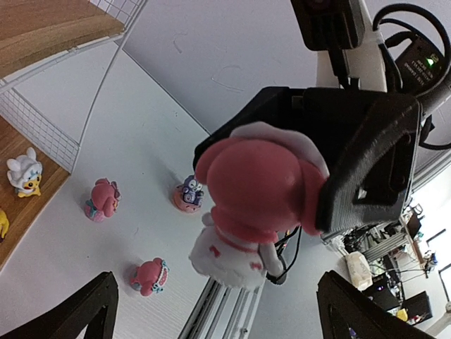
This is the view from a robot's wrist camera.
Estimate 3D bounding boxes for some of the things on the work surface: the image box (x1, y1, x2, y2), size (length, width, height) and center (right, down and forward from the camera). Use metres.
- pink figurine: [130, 258, 170, 297]; [0.044, 0.037, 0.054]; [-0.104, 0.150, 0.291] m
- pink figurine: [85, 178, 121, 222]; [0.044, 0.040, 0.055]; [-0.178, 0.050, 0.309] m

